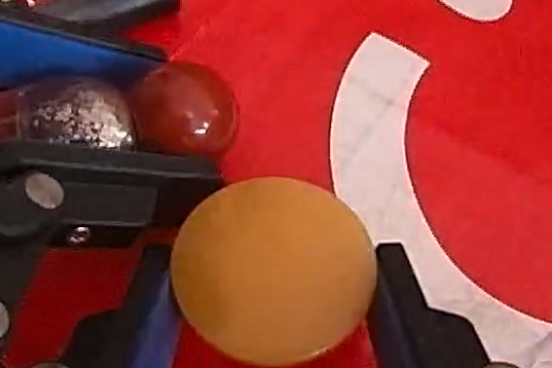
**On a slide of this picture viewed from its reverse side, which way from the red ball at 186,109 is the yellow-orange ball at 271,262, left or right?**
left

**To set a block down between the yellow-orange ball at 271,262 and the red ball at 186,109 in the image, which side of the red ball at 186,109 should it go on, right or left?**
right

